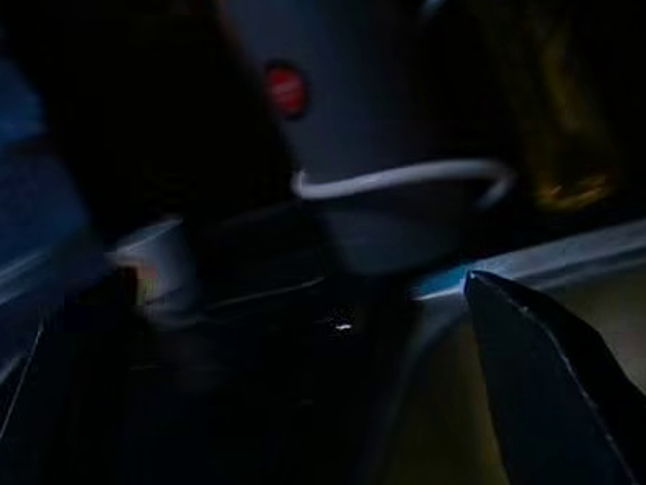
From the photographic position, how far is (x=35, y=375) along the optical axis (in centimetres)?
7.7

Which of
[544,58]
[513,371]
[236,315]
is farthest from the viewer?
[236,315]

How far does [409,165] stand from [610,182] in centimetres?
13.0

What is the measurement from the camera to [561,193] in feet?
1.531

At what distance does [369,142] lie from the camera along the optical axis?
0.449 metres

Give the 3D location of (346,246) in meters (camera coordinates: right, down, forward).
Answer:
(0.017, 0.002, 0.502)

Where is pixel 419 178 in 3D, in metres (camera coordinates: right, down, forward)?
(0.061, -0.041, 0.434)

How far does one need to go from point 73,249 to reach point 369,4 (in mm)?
344

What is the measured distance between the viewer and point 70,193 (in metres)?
0.606

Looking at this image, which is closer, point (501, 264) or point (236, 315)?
point (501, 264)

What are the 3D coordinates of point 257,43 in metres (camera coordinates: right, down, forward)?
(-0.044, -0.137, 0.450)

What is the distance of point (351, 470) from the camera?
0.328 m

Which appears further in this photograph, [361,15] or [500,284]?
[361,15]

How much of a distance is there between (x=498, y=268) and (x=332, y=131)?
5.65 inches

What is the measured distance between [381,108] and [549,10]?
11.7 centimetres

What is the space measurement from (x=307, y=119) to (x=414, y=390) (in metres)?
0.189

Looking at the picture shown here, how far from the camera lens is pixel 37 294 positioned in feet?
1.860

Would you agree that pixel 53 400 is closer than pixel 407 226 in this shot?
Yes

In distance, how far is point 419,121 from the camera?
17.80 inches

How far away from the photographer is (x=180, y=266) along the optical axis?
2.034 feet

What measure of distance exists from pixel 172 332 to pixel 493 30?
0.341 m

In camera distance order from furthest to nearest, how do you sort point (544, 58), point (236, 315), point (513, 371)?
point (236, 315) → point (544, 58) → point (513, 371)

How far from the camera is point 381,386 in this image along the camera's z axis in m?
0.389
